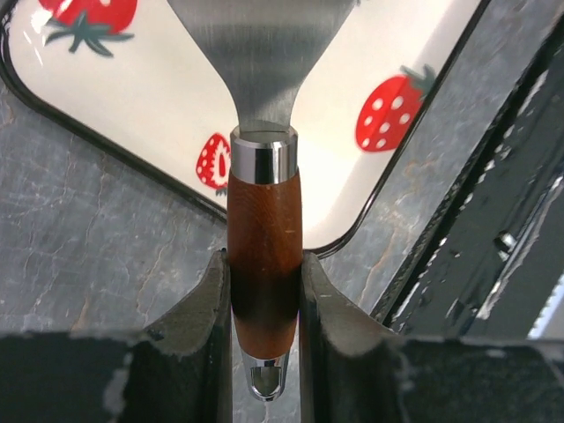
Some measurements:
> What depth does the camera see point (169, 219) at?
1: 10.5 inches 2: 6.3 inches 3: 3.8 inches
1
> What depth does the camera see point (561, 300) at?
1: 23.0 inches 2: 13.1 inches 3: 71.6 inches 4: 40.6 inches
2
> What depth does the camera see point (523, 278) at?
1: 12.7 inches 2: 3.2 inches 3: 5.0 inches 4: 8.0 inches
1
> What depth does the camera see point (165, 310) at?
1: 10.5 inches 2: 1.1 inches 3: 5.0 inches 4: 2.4 inches
1
> What depth does the camera see point (348, 84) at?
1: 2.7 inches 2: 5.5 inches 3: 23.1 inches 4: 11.2 inches
4
